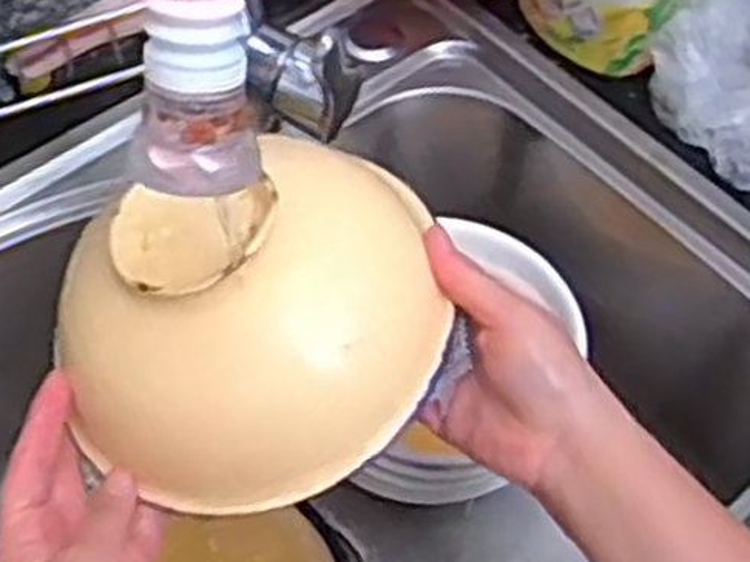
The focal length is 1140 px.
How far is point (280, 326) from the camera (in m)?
0.434
